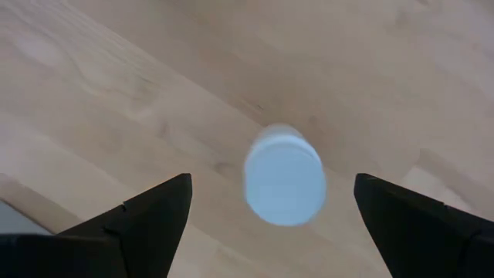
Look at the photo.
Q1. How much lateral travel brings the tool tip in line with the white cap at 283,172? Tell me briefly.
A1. 4 mm to the right, approximately.

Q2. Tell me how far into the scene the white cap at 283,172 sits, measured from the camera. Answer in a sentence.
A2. That's 104 mm.

